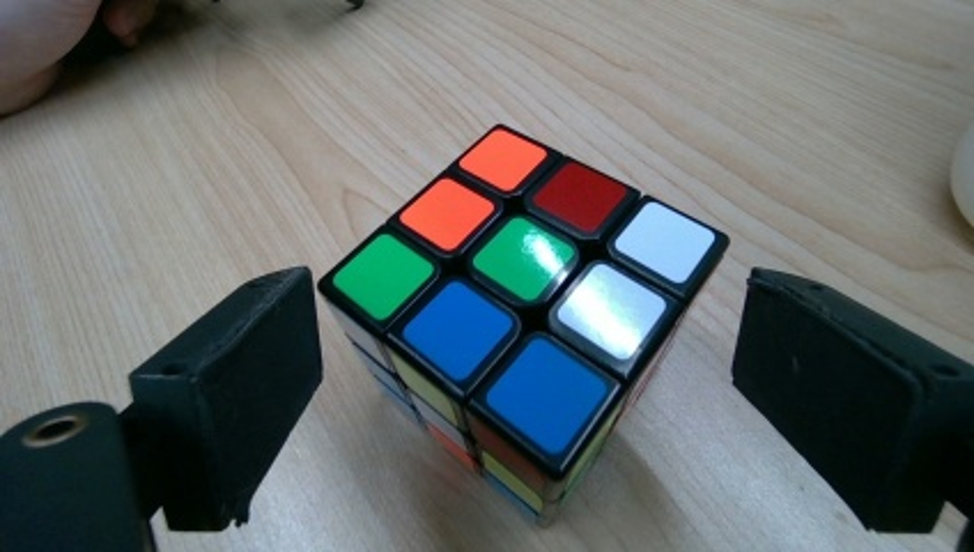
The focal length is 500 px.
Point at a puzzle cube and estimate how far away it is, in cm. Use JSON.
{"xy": [522, 311], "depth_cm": 8.1}
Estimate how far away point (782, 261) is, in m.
0.155
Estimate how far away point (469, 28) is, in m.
0.238
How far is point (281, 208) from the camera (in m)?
0.181
